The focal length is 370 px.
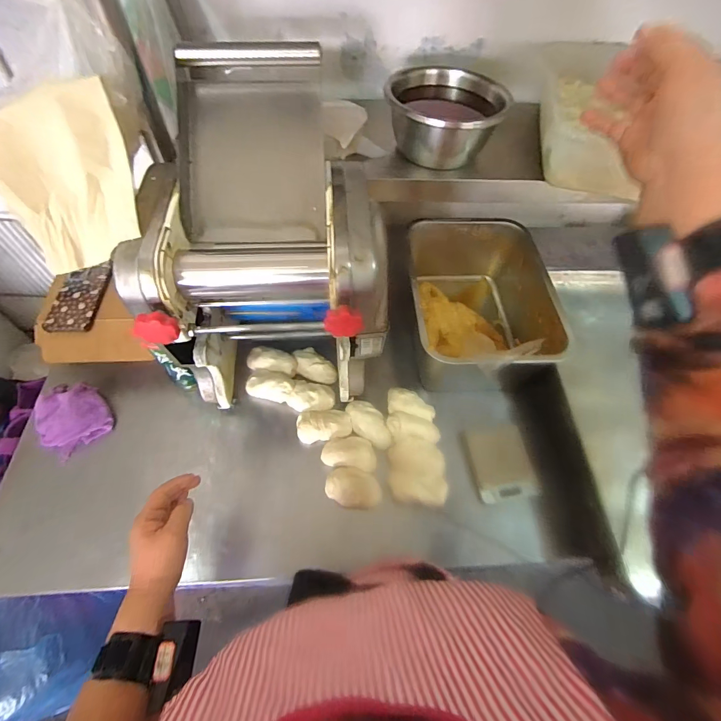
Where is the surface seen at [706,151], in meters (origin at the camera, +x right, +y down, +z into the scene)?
(0.242, -0.147, 0.262)

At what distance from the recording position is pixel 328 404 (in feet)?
2.262

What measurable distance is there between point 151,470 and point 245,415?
17.1 cm

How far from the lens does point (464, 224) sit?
787 mm

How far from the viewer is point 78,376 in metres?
0.707

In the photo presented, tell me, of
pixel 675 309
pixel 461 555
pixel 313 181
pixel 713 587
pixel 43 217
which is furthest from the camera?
pixel 461 555

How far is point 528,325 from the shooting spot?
748 mm

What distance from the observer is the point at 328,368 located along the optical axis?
727mm

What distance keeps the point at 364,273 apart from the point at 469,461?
1.352ft

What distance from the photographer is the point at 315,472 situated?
65.3 cm

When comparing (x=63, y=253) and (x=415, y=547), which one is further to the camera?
(x=415, y=547)

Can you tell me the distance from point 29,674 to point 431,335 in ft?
3.625

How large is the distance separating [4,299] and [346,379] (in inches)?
45.79

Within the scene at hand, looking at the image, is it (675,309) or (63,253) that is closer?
(675,309)

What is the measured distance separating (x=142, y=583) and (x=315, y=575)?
0.181 metres

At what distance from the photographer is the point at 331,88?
727 mm

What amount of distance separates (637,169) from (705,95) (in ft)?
0.181

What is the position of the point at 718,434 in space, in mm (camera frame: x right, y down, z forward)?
(233, 48, 243)

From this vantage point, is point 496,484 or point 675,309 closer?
point 675,309

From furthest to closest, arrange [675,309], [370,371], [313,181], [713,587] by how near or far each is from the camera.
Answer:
[370,371] → [313,181] → [675,309] → [713,587]

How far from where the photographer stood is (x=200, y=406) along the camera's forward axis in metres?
0.690

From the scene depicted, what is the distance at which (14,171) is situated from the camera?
39.4 centimetres

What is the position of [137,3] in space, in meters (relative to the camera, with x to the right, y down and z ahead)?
(-0.309, -0.496, 0.518)
